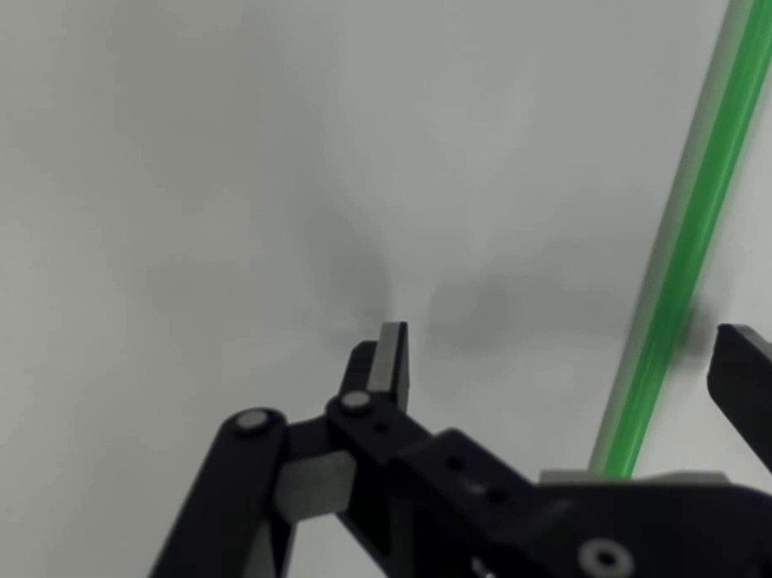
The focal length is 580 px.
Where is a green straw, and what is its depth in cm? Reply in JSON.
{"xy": [702, 215], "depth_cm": 15.3}
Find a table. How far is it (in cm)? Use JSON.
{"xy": [81, 182], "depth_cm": 15.6}
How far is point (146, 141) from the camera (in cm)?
15.2
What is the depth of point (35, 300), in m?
0.168
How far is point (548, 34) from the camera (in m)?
0.141
